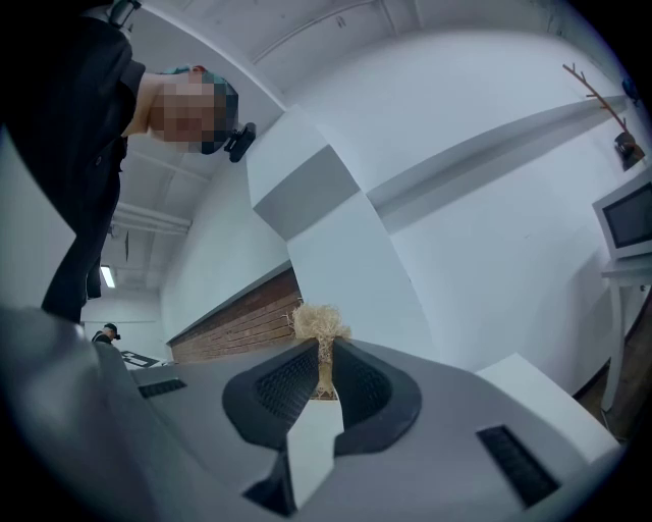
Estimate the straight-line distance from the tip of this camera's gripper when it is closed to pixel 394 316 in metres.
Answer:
0.408

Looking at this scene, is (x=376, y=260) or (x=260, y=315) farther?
(x=260, y=315)

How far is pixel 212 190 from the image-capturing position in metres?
1.435

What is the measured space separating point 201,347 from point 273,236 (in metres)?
2.071

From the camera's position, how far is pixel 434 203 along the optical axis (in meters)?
0.525

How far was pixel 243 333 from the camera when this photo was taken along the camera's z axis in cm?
108.7

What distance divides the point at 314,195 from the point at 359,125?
1.399ft

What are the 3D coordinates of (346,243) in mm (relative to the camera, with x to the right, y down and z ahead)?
(71, -62, 534)

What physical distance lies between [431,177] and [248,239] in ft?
3.466

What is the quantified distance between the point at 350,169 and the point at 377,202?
17.7 cm

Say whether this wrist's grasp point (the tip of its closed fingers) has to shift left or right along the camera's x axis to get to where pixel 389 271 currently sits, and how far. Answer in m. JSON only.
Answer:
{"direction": "right", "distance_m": 0.202}

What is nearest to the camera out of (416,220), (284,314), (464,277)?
(464,277)

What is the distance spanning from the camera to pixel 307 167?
1.631 ft

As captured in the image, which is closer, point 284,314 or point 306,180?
point 306,180

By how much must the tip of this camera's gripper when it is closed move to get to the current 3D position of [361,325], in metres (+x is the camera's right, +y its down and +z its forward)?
(0.122, 0.163, 0.377)

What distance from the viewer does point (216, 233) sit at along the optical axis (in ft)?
3.953

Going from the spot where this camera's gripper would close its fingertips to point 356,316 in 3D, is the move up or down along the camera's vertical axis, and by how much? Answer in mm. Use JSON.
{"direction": "down", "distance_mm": 134}

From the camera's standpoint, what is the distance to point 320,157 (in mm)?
475

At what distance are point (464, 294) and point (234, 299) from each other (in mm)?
1397

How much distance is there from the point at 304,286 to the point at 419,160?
65.5 centimetres

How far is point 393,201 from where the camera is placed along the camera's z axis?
610 millimetres

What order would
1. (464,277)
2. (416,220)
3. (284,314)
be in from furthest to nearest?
(284,314) > (416,220) > (464,277)

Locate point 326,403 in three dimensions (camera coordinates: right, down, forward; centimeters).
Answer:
(0.0, 54.9, 46.8)

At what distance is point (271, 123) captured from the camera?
0.653m

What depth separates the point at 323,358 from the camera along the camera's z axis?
106mm

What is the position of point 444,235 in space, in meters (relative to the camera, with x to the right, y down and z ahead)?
(0.453, -0.099, 0.502)
